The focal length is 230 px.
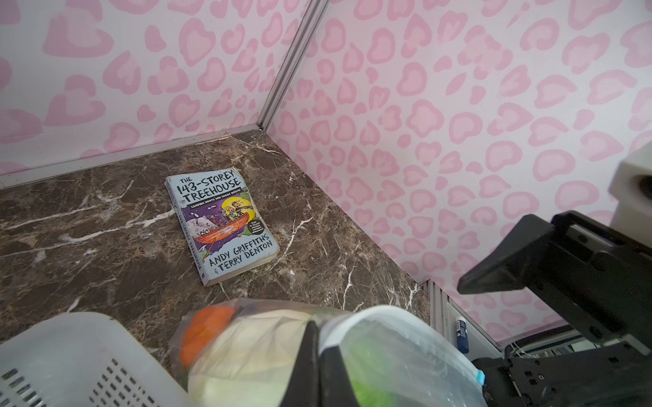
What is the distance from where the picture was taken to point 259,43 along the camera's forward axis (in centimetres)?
52.6

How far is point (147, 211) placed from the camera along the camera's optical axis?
0.367 meters

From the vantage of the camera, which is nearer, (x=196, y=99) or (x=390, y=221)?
(x=196, y=99)

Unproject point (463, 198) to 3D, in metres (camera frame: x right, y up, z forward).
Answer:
(0.398, 0.011, 0.620)

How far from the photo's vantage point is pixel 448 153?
23.45 inches

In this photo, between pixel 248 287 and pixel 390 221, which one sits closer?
pixel 248 287

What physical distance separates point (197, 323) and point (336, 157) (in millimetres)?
554

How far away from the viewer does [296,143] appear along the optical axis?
760mm

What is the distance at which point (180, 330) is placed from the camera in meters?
0.297

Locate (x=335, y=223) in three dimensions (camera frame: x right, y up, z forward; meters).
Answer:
(0.051, -0.052, 0.631)

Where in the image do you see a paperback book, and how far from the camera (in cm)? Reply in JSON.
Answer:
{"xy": [220, 221], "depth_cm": 39.9}

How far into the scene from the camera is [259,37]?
51.3cm

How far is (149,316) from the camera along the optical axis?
11.38 inches

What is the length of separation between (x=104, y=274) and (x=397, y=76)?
675 mm

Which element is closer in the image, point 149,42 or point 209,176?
point 149,42

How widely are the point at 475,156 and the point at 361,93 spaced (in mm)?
332

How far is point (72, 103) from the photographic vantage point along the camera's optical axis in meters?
0.319

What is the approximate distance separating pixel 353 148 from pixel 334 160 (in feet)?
0.232
